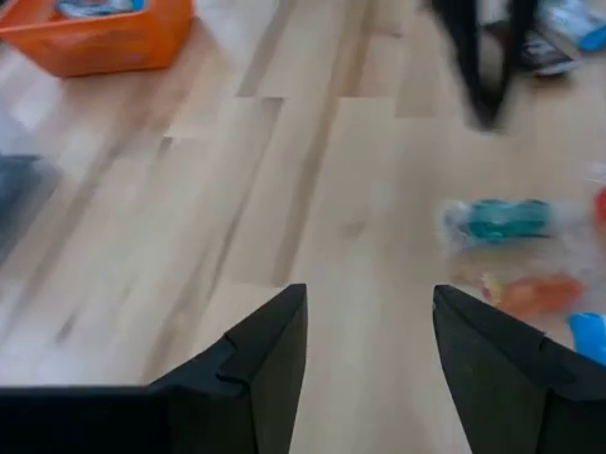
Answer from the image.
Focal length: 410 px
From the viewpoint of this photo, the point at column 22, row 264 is 11.3 inches away.
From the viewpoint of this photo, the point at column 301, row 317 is 3.6 inches away.
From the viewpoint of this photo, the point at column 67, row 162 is 13.2 inches away.
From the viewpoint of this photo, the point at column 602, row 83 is 10.0 inches away.
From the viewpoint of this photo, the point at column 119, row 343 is 9.3 inches away.
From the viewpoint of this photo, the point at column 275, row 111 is 12.2 inches away.
